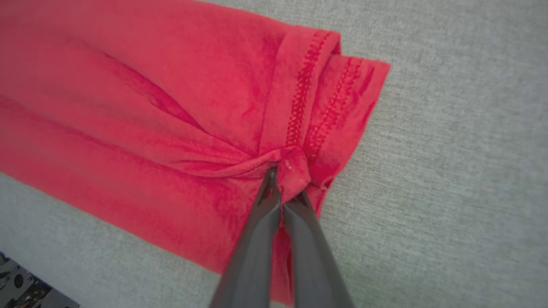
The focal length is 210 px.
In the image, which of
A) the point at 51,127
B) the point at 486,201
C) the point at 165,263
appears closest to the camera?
the point at 486,201

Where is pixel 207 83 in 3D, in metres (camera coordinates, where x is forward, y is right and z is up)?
(0.109, -0.034, 0.036)

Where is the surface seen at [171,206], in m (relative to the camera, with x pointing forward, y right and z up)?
(0.107, -0.052, -0.028)

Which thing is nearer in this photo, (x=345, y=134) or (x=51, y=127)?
(x=345, y=134)

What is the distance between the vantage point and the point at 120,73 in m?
0.12

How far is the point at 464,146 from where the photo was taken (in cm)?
8.9

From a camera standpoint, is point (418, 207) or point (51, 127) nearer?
point (418, 207)

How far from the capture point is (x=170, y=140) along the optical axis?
11.0 cm

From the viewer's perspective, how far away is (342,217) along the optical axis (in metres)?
0.10

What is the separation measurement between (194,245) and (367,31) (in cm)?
13.6

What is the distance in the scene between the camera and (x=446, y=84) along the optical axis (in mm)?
93

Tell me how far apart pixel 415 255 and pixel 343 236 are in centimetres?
3.1

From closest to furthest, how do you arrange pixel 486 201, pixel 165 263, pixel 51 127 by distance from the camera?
pixel 486 201 < pixel 165 263 < pixel 51 127

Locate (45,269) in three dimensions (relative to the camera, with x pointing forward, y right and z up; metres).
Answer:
(0.127, -0.146, -0.075)

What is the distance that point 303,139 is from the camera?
0.09m

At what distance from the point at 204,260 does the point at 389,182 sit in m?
0.10

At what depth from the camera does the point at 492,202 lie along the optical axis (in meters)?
0.09

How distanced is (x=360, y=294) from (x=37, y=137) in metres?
0.21

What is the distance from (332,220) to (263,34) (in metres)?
0.10

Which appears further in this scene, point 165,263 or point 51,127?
point 51,127

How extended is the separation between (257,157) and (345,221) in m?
0.05

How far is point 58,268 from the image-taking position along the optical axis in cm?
12.4

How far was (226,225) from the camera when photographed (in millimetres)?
102
